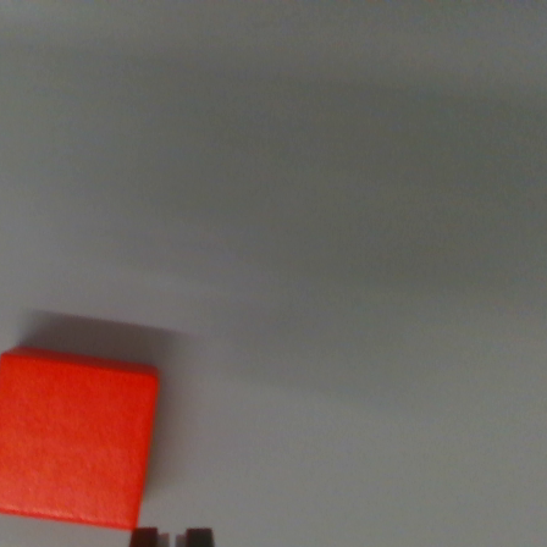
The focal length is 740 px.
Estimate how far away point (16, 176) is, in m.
0.22
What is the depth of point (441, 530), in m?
0.23
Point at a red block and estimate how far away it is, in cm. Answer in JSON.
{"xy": [70, 426], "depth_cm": 20.2}
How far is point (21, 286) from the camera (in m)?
0.22
